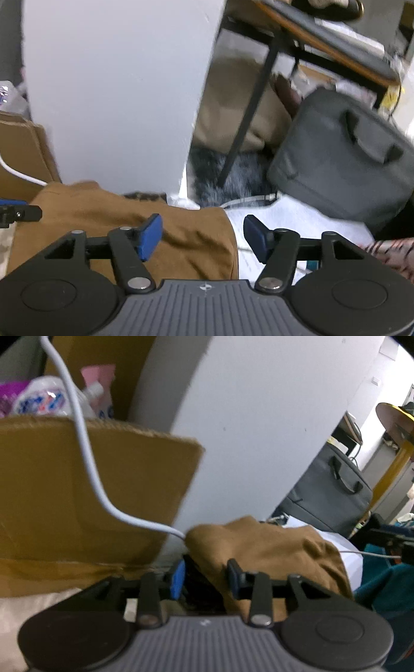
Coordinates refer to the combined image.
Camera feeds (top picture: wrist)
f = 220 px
Work out how far the white pillar at pixel [119, 67] is from the camera's viewpoint. In cm, please. roughly 20.7cm
In the actual world, the white pillar at pixel [119, 67] is how far from the grey bag at pixel [347, 154]? In cm, please. roughly 47.3cm
So how far away from us is the spot at pixel [248, 88] in this picture? In cm, please. roughly 55.5cm
Give the depth of the grey bag at pixel [347, 154] relative to the camera. In cm, please. roughly 43.1cm
Looking from the camera, how much further away is the spot at pixel [38, 120] than the spot at pixel [207, 306]? In cm, please. roughly 18.2cm
What distance is the spot at pixel [166, 116] from the camera at? In cm, please. roughly 25.6cm
How far away does the spot at pixel [393, 180] sit from the point where this was shot? In cm, please. roughly 38.6cm
Tell me if the spot at pixel [245, 147] is beyond 35cm from the camera. Yes or no? yes
